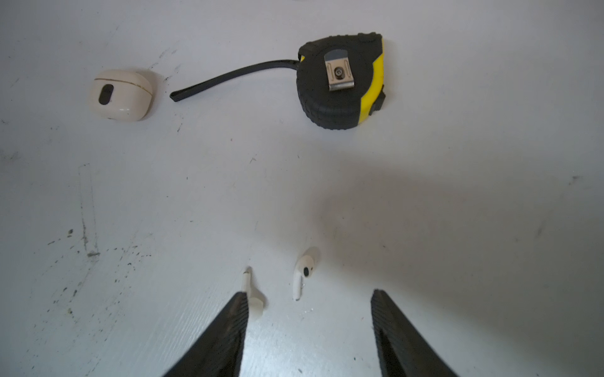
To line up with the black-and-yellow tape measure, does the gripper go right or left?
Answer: right
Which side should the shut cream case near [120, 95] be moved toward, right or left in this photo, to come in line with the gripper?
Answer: right
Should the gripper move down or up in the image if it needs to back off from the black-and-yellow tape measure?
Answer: down
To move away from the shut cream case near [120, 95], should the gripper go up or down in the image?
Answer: down
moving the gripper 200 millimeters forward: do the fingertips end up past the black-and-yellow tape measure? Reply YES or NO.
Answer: YES
